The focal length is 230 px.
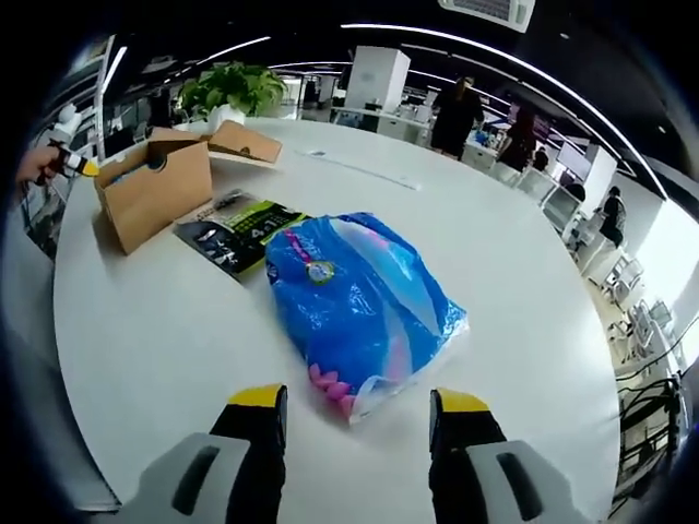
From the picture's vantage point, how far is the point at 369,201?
0.332m

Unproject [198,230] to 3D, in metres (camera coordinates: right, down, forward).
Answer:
(-0.185, -0.059, 0.216)

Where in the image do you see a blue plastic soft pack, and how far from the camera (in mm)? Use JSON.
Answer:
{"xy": [360, 306], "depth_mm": 125}

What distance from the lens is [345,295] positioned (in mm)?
131

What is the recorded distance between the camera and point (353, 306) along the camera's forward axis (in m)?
0.127

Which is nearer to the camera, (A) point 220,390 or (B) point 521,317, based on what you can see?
(A) point 220,390

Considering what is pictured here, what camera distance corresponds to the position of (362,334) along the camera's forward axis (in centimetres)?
11.8

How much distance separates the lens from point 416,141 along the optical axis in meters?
2.887

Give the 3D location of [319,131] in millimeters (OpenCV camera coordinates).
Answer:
(-150, -577, 743)

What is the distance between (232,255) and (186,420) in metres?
0.153

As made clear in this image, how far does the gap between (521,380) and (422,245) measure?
0.189m

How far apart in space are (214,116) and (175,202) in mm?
603

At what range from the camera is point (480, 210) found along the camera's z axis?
1.371 feet

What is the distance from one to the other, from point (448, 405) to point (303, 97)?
7.156 m

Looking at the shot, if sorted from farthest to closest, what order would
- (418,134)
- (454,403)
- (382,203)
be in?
(418,134) > (382,203) > (454,403)

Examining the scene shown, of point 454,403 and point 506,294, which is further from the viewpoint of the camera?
point 506,294

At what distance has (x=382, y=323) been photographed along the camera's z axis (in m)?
0.118

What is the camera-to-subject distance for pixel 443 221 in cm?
33.4
